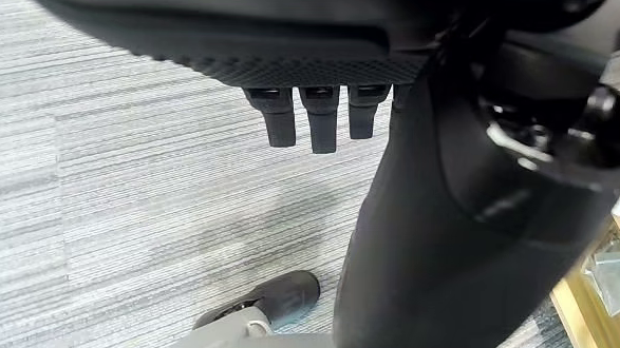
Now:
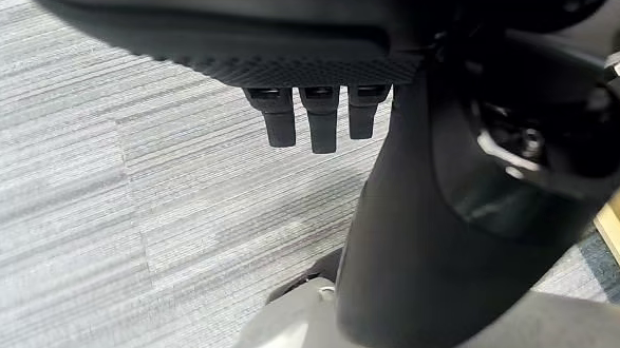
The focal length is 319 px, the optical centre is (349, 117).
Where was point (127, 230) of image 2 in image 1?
[50, 237]
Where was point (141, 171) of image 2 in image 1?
[74, 174]
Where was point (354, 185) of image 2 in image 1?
[307, 208]
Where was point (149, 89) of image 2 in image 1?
[97, 87]
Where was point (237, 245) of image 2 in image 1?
[171, 263]
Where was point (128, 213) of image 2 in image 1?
[53, 219]
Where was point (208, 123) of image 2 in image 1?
[157, 130]
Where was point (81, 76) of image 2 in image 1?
[24, 66]
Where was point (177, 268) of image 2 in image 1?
[101, 284]
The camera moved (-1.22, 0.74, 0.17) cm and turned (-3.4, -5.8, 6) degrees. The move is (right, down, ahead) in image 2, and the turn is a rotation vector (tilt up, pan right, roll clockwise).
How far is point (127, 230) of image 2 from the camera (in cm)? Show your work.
In image 1: (50, 237)
Lens distortion: small
With the camera's turn undone = (50, 237) rotated by (3.4, 5.8, -6) degrees = (122, 233)
Parallax in x = 122 - 127 = -5 px, too small to triangulate
Depth by eye: about 49.1 cm
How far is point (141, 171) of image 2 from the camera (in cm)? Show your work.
In image 1: (74, 174)
Lens distortion: small
With the camera's turn undone = (74, 174) rotated by (3.4, 5.8, -6) degrees = (134, 176)
Parallax in x = 134 - 141 = -7 px, too small to triangulate
Depth by eye: about 51.4 cm
